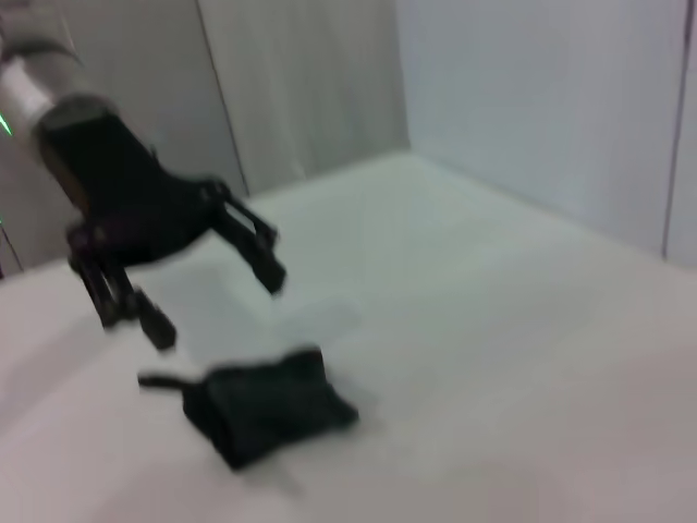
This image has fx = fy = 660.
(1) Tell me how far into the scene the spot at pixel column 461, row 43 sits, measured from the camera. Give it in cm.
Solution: 68.7
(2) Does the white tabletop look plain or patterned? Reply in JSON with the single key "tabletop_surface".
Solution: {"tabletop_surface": "plain"}
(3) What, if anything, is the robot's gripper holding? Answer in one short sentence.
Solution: The gripper is open and isn't holding anything.
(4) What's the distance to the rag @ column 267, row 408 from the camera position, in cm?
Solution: 41.5
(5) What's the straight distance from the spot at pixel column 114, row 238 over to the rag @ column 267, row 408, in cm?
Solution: 14.5
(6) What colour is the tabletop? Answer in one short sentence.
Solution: The tabletop is white.
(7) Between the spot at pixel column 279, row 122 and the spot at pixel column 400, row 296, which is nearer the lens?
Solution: spot at pixel column 400, row 296
